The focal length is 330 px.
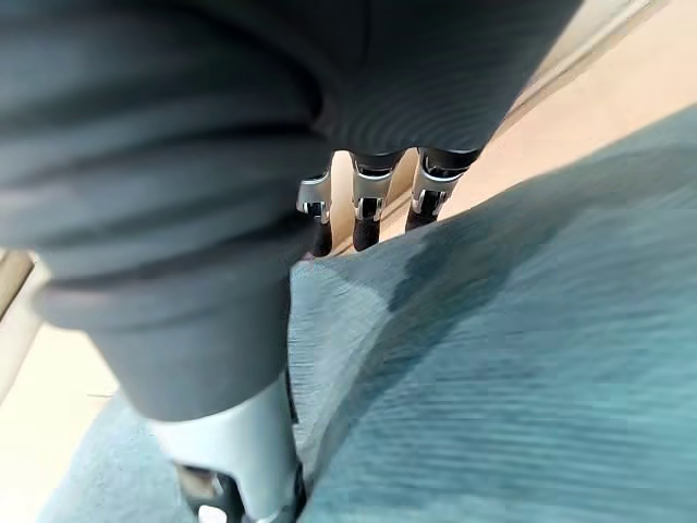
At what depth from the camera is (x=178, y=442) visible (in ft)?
0.21

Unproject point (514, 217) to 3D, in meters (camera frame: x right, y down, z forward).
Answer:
(0.049, -0.016, 0.092)

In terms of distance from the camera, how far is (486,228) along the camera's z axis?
0.320 ft

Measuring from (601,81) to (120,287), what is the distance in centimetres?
17.6

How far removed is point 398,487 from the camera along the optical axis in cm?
6.4

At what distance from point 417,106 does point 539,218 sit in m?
0.05

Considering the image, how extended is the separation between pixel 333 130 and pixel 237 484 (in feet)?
0.25

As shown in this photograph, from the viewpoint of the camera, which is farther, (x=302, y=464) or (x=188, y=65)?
(x=302, y=464)

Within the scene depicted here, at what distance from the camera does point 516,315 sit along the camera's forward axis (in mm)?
73

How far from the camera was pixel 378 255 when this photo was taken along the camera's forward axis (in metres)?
0.13

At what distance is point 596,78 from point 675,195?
0.09 meters

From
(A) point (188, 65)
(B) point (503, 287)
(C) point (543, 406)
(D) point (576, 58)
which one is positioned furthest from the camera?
(D) point (576, 58)

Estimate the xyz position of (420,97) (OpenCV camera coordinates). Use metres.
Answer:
(0.015, -0.033, 0.061)

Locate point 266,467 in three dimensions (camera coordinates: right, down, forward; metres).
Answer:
(-0.016, 0.042, 0.071)

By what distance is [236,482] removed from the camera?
0.07 meters

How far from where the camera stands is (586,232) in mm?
75

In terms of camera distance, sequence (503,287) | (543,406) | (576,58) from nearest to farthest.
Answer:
(543,406) < (503,287) < (576,58)

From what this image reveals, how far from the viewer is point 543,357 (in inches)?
2.52

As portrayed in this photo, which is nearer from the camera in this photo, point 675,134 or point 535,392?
point 535,392

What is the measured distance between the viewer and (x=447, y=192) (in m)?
0.17

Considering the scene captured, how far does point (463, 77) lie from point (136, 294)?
64 mm

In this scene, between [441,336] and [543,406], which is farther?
[441,336]

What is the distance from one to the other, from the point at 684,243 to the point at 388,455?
7.1 centimetres
